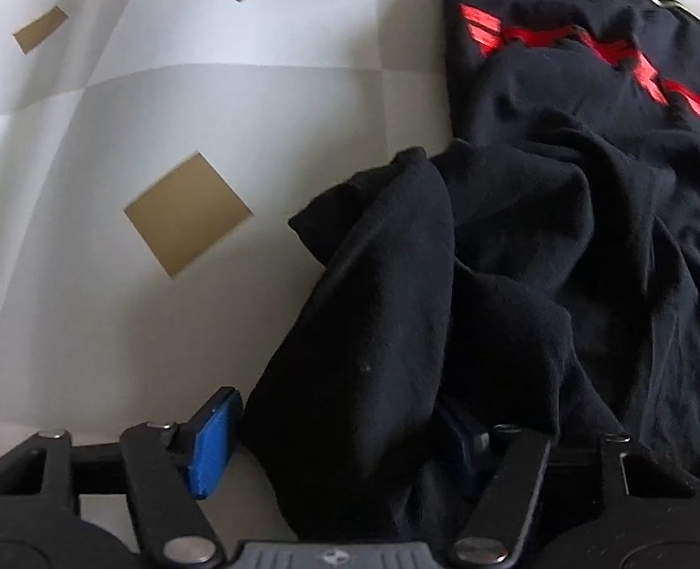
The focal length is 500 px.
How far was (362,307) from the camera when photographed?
13.0 centimetres

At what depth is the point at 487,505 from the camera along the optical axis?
0.072m

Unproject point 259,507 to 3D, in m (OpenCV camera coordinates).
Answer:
(-0.029, 0.072, 0.148)

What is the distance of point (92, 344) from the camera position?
0.171 meters

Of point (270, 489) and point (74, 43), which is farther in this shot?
point (74, 43)

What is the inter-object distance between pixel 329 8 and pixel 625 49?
0.182 metres

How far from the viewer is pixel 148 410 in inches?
6.36

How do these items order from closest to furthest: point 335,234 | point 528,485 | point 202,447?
point 528,485 < point 202,447 < point 335,234

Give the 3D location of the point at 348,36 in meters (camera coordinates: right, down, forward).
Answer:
(0.000, -0.138, 0.253)

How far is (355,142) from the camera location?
8.58 inches

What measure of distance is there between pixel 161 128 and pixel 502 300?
0.175 metres

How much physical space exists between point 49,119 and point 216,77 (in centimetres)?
10.2

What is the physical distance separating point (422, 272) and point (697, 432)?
0.470 feet

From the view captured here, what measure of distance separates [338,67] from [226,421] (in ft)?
0.618

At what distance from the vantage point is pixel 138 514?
0.067 meters

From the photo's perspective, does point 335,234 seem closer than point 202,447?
No

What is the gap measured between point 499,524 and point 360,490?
60mm

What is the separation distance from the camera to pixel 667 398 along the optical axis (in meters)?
0.169

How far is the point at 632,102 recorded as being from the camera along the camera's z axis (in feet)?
0.751

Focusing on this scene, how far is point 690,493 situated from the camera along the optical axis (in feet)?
0.228

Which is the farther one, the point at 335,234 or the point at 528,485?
the point at 335,234

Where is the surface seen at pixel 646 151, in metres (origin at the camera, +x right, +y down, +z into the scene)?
(0.153, -0.068, 0.218)

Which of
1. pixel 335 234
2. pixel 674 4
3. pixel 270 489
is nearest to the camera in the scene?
pixel 270 489
